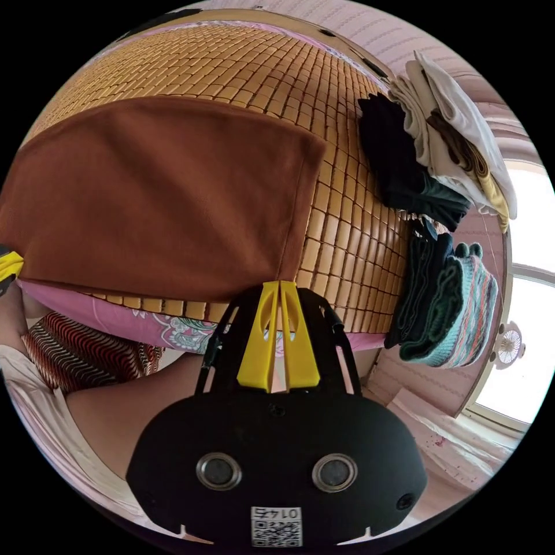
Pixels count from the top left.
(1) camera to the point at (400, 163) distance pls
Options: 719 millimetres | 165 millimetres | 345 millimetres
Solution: 165 millimetres
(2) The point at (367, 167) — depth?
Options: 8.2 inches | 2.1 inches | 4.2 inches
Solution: 8.2 inches
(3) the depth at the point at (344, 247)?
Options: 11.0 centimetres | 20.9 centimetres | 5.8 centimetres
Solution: 20.9 centimetres
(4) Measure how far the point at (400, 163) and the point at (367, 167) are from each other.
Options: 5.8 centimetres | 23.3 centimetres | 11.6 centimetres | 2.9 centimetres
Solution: 5.8 centimetres
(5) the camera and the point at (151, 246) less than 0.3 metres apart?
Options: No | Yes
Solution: Yes
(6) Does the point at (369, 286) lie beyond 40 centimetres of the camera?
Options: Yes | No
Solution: No
